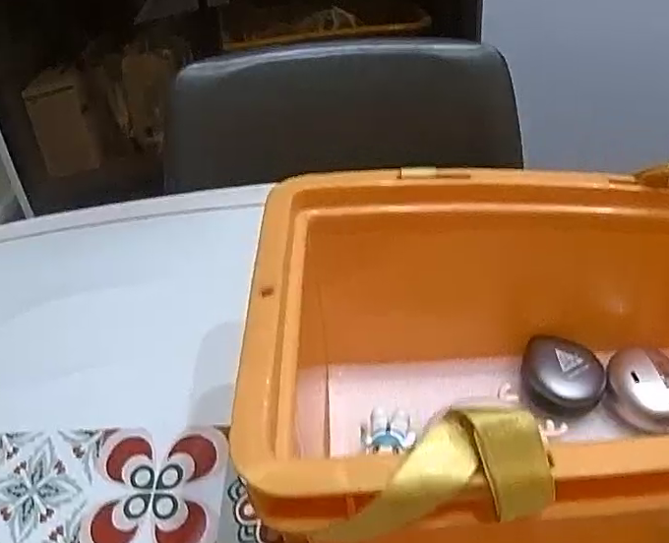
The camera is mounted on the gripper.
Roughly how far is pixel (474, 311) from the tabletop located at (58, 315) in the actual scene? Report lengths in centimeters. 35.1 cm
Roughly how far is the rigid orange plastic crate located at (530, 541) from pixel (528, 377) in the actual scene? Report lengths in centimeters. 13.1 cm
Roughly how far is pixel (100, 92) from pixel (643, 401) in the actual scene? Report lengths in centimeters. 110.7 cm
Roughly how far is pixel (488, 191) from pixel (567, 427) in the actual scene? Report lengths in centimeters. 15.2 cm
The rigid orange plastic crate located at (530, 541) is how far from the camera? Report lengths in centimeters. 23.7 cm
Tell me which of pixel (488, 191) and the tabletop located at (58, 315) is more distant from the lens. the tabletop located at (58, 315)
